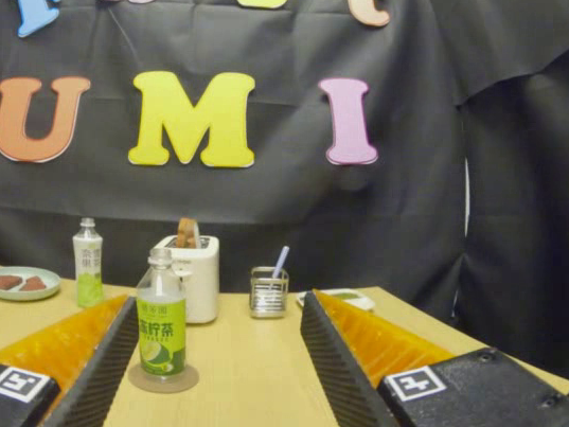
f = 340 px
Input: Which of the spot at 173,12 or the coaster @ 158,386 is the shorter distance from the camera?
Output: The coaster @ 158,386
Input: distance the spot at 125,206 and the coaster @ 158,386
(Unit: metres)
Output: ~0.60 m
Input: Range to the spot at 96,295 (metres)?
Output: ~0.61 m
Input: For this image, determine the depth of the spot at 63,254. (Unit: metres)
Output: ~0.78 m
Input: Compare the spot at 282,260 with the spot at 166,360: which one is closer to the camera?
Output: The spot at 166,360
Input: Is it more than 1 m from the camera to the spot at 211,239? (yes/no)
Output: No
